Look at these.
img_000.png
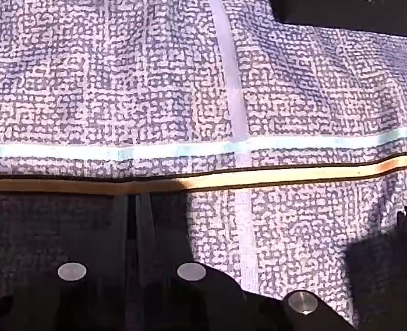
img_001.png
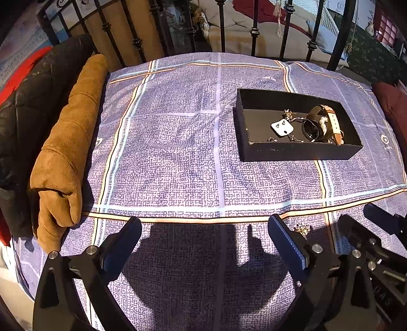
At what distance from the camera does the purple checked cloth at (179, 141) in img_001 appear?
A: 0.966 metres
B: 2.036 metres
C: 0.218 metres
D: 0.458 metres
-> C
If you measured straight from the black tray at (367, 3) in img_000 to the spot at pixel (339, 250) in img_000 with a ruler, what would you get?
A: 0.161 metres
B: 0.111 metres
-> B
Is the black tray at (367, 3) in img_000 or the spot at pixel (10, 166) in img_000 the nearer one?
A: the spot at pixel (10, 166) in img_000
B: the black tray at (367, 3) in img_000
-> A
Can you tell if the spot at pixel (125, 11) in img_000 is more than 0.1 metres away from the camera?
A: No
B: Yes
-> B
